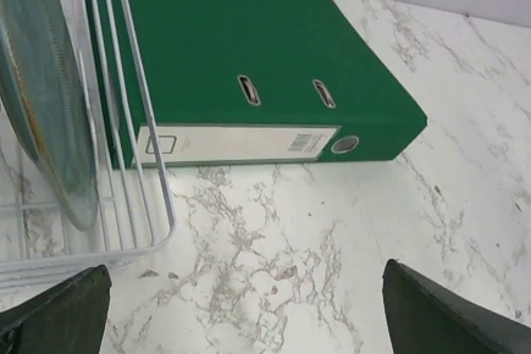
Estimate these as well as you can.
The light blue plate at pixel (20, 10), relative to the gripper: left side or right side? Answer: left
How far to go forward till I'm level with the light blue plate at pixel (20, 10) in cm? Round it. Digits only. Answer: 15
